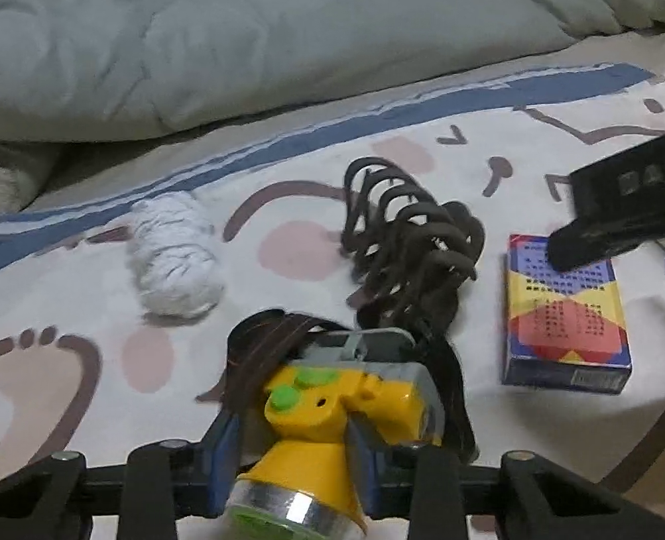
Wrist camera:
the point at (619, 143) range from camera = 348 mm
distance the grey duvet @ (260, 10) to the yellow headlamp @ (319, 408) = 442 mm
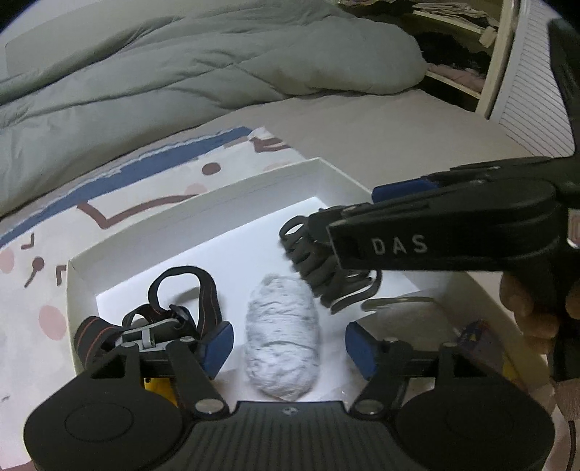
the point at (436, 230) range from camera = 76 mm
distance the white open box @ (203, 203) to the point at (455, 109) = 946 mm
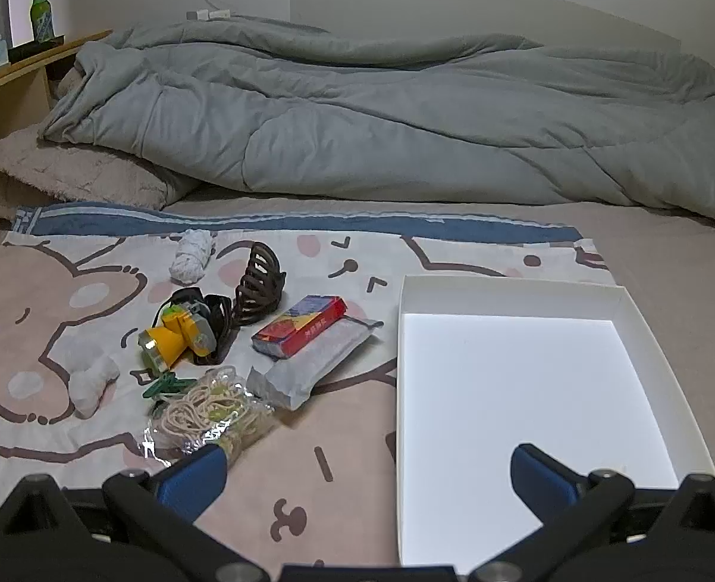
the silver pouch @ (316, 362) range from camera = 413 mm
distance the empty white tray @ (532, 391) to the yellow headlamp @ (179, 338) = 367 mm
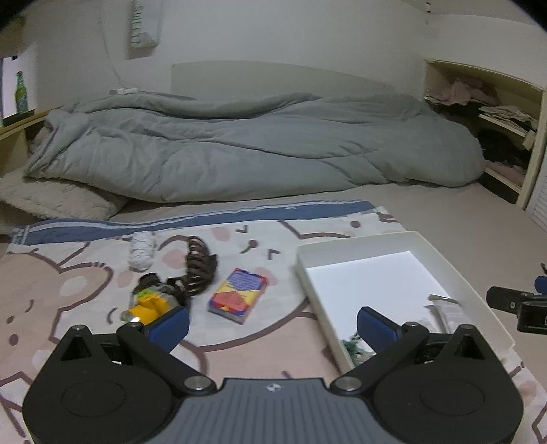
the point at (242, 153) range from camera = 671 mm
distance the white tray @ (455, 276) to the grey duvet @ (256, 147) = 594 mm
